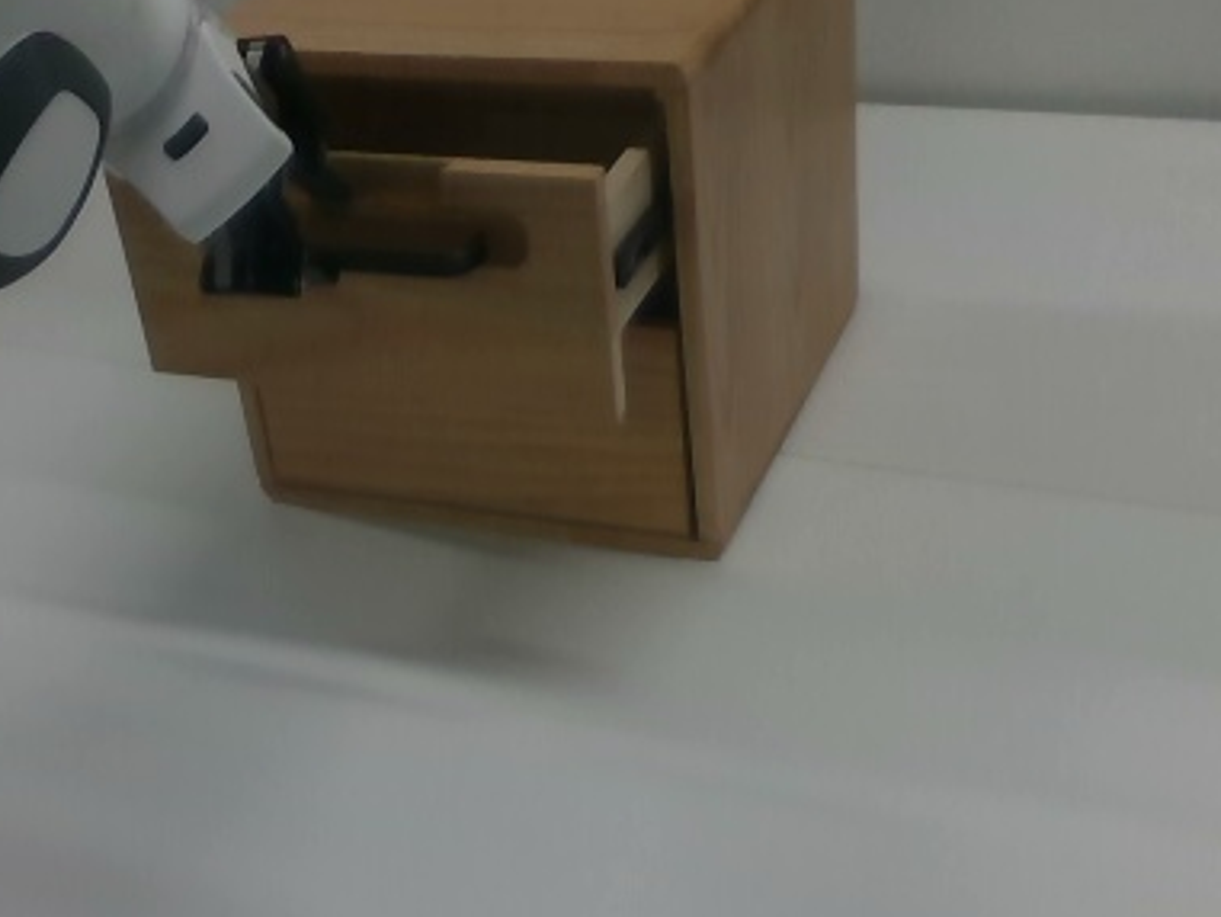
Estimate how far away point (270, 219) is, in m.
1.00
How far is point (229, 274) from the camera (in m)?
0.96
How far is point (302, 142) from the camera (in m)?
1.00
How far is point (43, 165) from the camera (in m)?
0.78
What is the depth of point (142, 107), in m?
0.84
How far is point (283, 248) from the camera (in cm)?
100.5
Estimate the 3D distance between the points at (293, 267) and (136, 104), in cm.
18.7
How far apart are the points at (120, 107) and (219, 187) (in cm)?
5.4
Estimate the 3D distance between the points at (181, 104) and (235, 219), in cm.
11.2
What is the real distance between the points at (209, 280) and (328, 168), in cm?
11.7
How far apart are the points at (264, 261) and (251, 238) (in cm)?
1.6
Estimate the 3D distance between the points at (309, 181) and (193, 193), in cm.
21.2
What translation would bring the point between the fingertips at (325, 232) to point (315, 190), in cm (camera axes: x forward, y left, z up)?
0.1, 0.5, 2.3
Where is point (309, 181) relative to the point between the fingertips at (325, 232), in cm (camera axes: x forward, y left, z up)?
-1.1, 0.8, 2.6
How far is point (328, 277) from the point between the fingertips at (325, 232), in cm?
3.0
